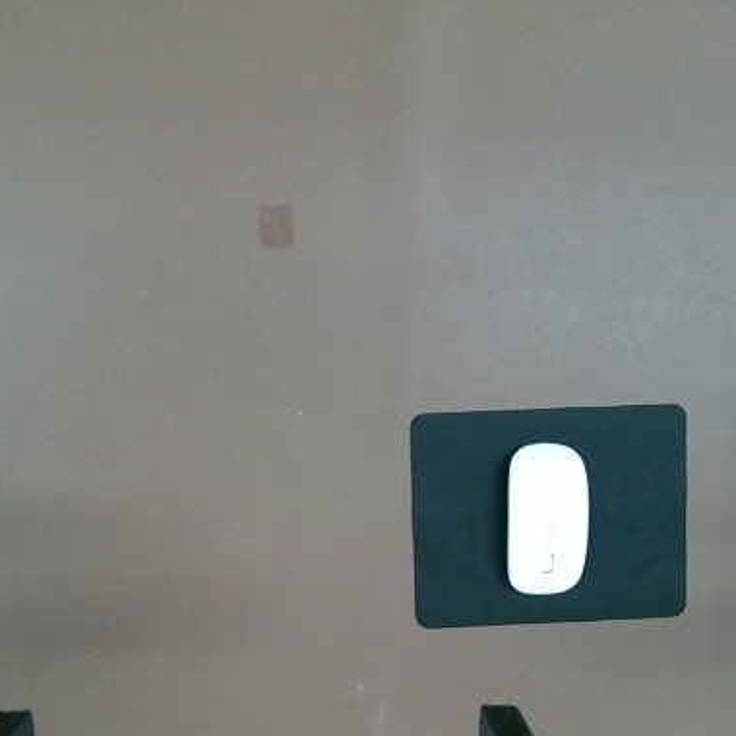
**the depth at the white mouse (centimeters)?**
54.8cm

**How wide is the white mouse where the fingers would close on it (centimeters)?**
5.9cm

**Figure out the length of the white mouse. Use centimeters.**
11.2cm

